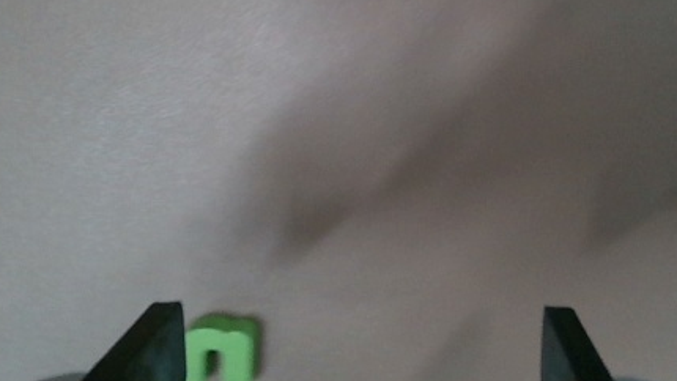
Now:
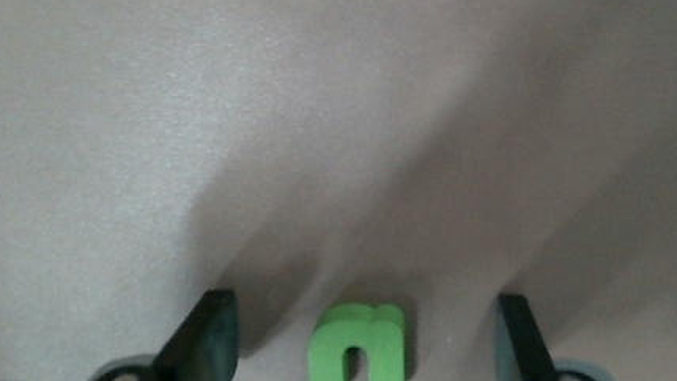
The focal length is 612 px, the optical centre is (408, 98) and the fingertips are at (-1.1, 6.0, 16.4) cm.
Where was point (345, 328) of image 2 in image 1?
[207, 334]
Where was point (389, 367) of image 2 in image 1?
[239, 367]
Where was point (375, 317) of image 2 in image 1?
[231, 328]
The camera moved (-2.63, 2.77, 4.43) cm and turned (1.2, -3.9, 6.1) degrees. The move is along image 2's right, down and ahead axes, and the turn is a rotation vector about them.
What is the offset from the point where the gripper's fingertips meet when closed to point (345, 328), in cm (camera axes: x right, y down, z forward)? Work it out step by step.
Same point in image 1: (207, 334)
Lens distortion: small
Without the rotation = (207, 334) rotated by (-1.2, 3.9, -6.1) degrees = (277, 362)
Disparity in x = 277 − 345 = -68 px
Pixels from centre = 277 − 408 = -131 px
Depth = (focal length × move right − pixels from centre × move ahead) / disparity = (612 × (-2.63) − (-131) × 4.43) / (-68) = (-1609.56 − (-580.33)) / (-68) = -1029.23 / (-68) = 15.1 cm
Right of the camera = (x − centre x) × depth / focal length = (345 − 408) × 15.1 / 612 = -1.6 cm
Down from the camera = (y − centre y) × depth / focal length = (328 − 98) × 15.1 / 612 = 5.7 cm
From the fingertips = (right, down, depth) − fingertips = (-1.6, 5.7, 15.1) − (-1.1, 6.0, 16.4) = (-0.5, -0.3, -1.3) cm
Between the fingers? yes
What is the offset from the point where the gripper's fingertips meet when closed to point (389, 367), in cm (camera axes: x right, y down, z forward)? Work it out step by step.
Same point in image 1: (239, 367)
Lens distortion: small
Without the rotation = (239, 367) rotated by (-1.2, 3.9, -6.1) degrees = (311, 393)
Disparity in x = 311 − 389 = -78 px
Pixels from centre = 311 − 408 = -97 px
Depth = (focal length × move right − pixels from centre × move ahead) / disparity = (612 × (-2.63) − (-97) × 4.43) / (-78) = (-1609.56 − (-429.71)) / (-78) = -1179.85 / (-78) = 15.1 cm
Right of the camera = (x − centre x) × depth / focal length = (389 − 408) × 15.1 / 612 = -0.5 cm
Down from the camera = (y − centre y) × depth / focal length = (367 − 98) × 15.1 / 612 = 6.6 cm
From the fingertips = (right, down, depth) − fingertips = (-0.5, 6.6, 15.1) − (-1.1, 6.0, 16.4) = (0.6, 0.6, -1.3) cm
Between the fingers? yes
